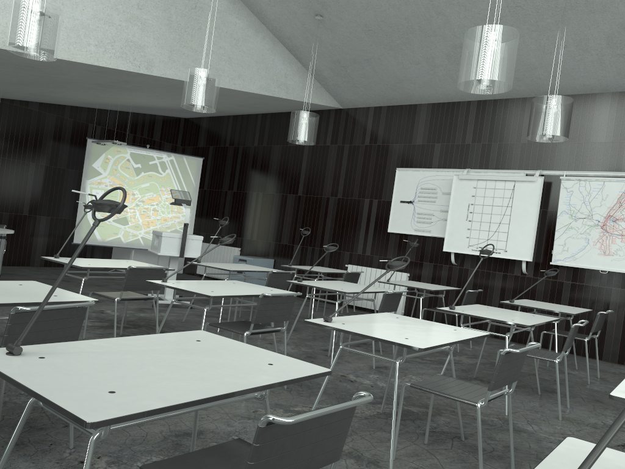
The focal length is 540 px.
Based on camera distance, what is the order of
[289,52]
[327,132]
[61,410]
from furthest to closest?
1. [327,132]
2. [289,52]
3. [61,410]

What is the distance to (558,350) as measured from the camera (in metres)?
6.76

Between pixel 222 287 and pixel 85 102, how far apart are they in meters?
6.46

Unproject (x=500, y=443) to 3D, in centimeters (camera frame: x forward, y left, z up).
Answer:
(325, -113, -126)

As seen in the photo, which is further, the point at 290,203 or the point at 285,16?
the point at 290,203

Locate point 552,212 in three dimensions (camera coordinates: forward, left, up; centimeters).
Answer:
(690, -306, 28)

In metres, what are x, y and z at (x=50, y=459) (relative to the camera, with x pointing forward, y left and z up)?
(2.39, 1.16, -1.00)

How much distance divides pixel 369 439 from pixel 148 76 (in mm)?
4846

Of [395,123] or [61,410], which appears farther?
[395,123]

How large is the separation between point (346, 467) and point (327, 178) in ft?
22.2

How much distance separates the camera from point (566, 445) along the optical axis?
1385 mm

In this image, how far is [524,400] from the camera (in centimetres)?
429

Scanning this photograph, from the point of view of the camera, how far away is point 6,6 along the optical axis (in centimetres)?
489

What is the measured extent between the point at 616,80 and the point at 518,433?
4.87 metres

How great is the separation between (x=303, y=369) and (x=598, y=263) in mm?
5783

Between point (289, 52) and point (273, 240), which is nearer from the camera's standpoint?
point (289, 52)

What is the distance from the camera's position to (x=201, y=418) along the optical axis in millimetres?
3102

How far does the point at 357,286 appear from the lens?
5.33 metres

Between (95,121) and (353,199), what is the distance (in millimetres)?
5005

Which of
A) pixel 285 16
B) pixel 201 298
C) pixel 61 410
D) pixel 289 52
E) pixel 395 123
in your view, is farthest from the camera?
pixel 395 123

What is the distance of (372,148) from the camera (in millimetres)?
8637

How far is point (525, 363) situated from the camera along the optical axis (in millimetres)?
5769

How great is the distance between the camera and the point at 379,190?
8.48 meters
